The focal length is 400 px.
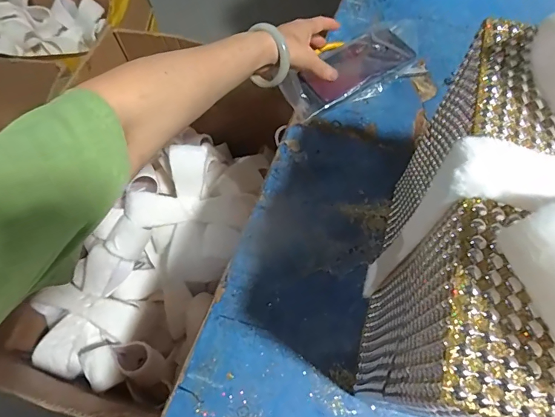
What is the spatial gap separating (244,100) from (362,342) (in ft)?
2.649

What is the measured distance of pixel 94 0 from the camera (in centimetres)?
125.9

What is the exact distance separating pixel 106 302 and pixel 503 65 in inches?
32.48

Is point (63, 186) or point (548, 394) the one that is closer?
point (548, 394)

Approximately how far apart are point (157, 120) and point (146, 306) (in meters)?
0.674

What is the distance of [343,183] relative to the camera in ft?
1.749

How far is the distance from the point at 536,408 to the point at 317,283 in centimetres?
29.4

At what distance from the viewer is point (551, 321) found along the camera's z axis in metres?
0.178

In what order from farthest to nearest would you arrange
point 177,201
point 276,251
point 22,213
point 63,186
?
point 177,201 > point 276,251 > point 63,186 > point 22,213

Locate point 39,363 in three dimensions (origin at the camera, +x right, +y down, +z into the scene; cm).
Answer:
(-46.8, 30.5, 79.1)

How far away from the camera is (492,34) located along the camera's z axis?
0.289 metres

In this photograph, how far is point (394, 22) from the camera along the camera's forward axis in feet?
2.135

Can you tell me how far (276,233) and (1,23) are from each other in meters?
1.300

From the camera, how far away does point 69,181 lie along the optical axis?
0.250 meters

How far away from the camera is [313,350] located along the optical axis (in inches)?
17.34

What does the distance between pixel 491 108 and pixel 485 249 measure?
99 millimetres

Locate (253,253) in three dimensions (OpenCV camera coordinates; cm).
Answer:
(-3.0, 5.5, 49.2)

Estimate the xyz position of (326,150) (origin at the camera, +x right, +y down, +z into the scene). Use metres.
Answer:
(0.068, -0.080, 0.556)

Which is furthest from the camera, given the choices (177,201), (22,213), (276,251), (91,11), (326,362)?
(91,11)

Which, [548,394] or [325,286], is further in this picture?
[325,286]

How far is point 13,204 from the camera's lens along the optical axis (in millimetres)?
219

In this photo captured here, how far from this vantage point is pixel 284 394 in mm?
425

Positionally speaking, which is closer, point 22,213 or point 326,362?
point 22,213
